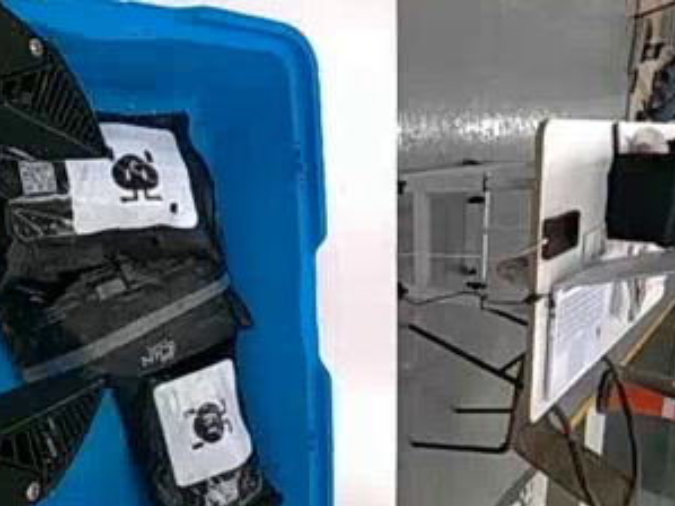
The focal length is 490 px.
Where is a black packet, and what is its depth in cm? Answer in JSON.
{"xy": [215, 495], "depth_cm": 29.8}
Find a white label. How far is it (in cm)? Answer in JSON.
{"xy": [195, 400], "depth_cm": 29.7}
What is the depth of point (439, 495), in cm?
231.5
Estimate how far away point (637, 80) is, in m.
3.709
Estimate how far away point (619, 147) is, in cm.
113.7
